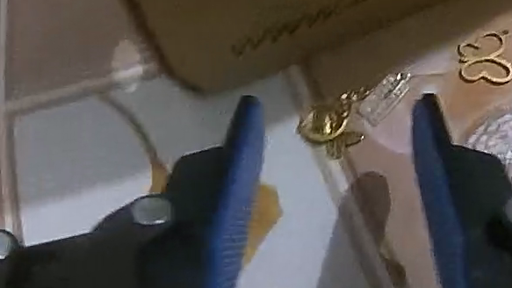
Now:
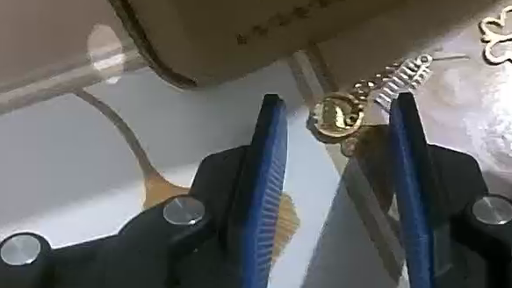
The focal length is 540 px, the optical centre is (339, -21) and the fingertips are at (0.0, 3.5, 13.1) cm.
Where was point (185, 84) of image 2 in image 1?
[193, 91]
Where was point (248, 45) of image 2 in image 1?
[244, 57]
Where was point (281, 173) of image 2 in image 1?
[255, 174]
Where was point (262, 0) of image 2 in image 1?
[257, 18]
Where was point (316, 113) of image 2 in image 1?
[306, 120]
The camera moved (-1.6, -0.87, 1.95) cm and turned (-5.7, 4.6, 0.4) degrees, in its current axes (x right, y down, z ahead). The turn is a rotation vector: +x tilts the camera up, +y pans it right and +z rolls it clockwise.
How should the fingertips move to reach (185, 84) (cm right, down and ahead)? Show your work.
Same point in image 1: (193, 91)
Lens distortion: small
Without the rotation = (193, 91) rotated by (5.7, -4.6, -0.4) degrees = (149, 39)
Parallax in y = 39 - 84 = -45 px
Pixels from centre = 39 - (-21) = 60 px
Depth = (focal length × move down - pixels from centre × move ahead) / parallax = (540 × (-0.87) - 60 × 1.95) / (-45) = (-469.8 - 117) / (-45) = -586.8 / (-45) = 13.0 cm
Right of the camera ≈ -3.9 cm
Down from the camera ≈ 2.6 cm
From the fingertips = (right, down, depth) - fingertips = (-3.9, 2.6, 13.0) - (0.0, 3.5, 13.1) = (-3.9, -0.9, -0.1) cm
Between the fingers? maybe
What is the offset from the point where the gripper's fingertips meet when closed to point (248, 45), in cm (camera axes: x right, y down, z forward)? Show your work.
Same point in image 1: (244, 57)
Lens distortion: small
Without the rotation = (244, 57) rotated by (5.7, -4.6, -0.4) degrees = (200, 4)
Parallax in x = 200 - 248 = -48 px
Pixels from centre = 200 - 339 = -139 px
Depth = (focal length × move right - pixels from centre × move ahead) / parallax = (540 × (-1.6) - (-139) × 1.95) / (-48) = (-864 - (-271.05)) / (-48) = -592.95 / (-48) = 12.4 cm
Right of the camera = (x - centre x) × depth / focal length = (248 - 339) × 12.4 / 540 = -2.1 cm
Down from the camera = (y - centre y) × depth / focal length = (45 - (-21)) × 12.4 / 540 = 1.5 cm
From the fingertips = (right, down, depth) - fingertips = (-2.1, 1.5, 12.4) - (0.0, 3.5, 13.1) = (-2.1, -2.0, -0.7) cm
Between the fingers? no
